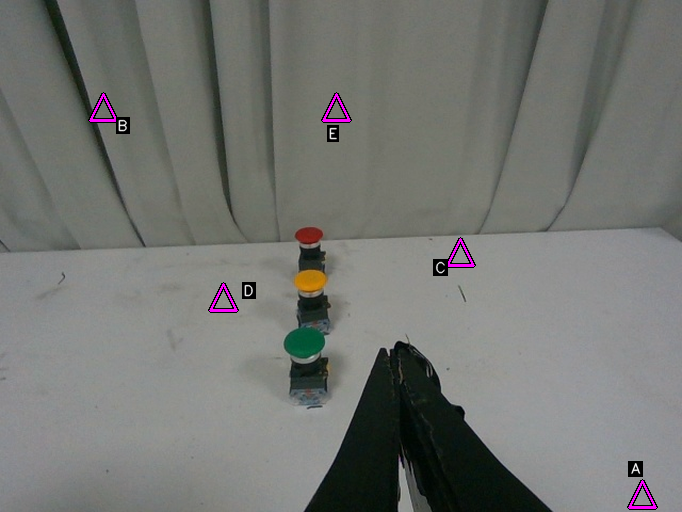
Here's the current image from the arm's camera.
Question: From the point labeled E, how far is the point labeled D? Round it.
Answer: Best guess: 0.30 m.

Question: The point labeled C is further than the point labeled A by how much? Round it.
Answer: Around 0.33 m, I think.

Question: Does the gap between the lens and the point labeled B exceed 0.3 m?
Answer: Yes.

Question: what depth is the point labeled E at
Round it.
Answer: Its depth is about 0.56 m.

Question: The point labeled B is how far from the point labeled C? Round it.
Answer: Close to 0.55 m.

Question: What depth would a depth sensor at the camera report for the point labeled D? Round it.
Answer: It's 0.58 m away.

